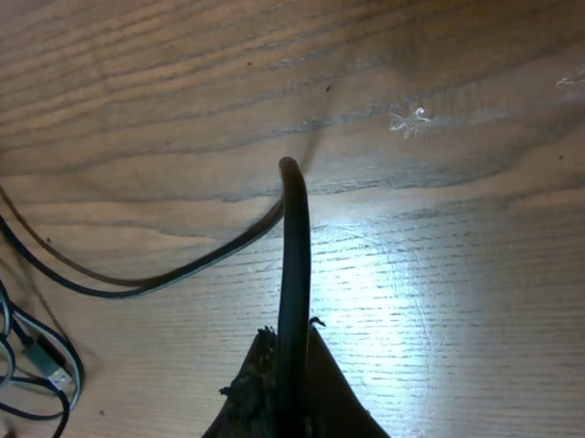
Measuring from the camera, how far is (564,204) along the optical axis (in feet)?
0.524

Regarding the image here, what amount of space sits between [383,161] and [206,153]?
0.082 metres

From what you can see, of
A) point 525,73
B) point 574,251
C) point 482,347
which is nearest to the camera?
point 525,73

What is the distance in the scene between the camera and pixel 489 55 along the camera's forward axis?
0.145 meters

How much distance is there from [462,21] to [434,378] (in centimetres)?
16.7

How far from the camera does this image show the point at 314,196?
0.184 meters

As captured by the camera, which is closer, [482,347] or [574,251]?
[574,251]

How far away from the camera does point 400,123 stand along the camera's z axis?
0.532ft

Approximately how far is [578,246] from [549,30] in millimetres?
85

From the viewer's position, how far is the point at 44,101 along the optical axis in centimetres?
20.0

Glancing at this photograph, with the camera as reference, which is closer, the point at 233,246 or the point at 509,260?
the point at 509,260

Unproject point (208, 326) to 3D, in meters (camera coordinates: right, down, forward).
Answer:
(-0.050, 0.064, 0.235)

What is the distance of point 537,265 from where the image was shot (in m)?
0.172

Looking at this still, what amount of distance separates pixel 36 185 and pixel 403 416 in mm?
247

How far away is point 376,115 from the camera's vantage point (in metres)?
0.163

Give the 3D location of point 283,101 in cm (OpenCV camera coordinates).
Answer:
(-0.4, -5.0, 17.0)

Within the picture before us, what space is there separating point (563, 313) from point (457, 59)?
0.118 m

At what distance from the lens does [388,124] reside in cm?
16.4

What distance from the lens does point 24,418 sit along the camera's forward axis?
0.337 metres

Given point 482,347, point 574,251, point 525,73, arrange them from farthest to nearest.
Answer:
1. point 482,347
2. point 574,251
3. point 525,73

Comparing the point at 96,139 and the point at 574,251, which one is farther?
the point at 96,139

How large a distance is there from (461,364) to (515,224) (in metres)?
0.079

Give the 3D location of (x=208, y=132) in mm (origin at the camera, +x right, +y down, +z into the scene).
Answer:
(-39, -40, 184)
